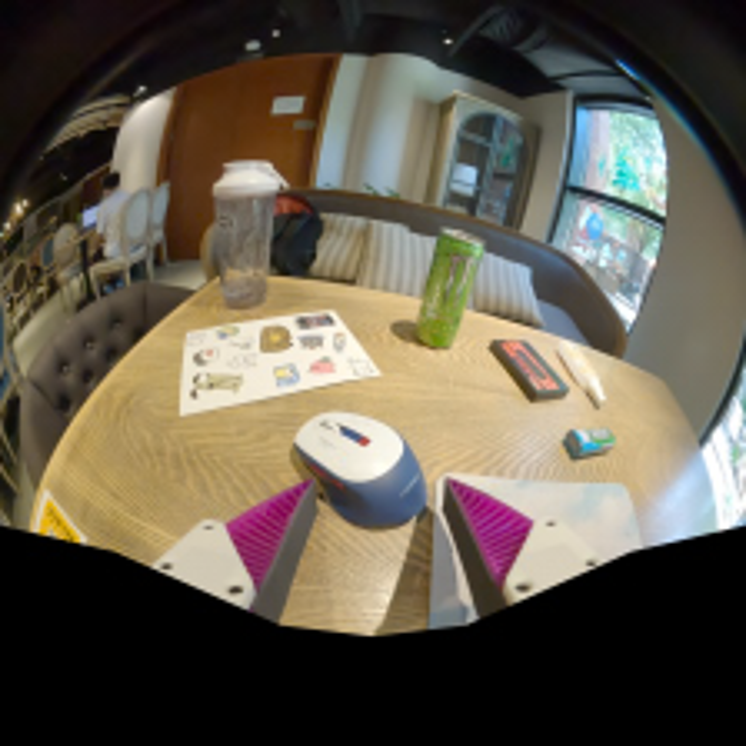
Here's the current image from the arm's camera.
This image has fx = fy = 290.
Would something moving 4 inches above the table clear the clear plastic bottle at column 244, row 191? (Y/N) N.
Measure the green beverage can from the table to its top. 5.8 inches.
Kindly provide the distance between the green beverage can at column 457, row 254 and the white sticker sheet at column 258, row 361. 10.1 inches.
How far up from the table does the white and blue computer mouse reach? 1.5 inches.
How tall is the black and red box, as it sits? 0.6 inches.
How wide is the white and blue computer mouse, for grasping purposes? 2.6 inches.
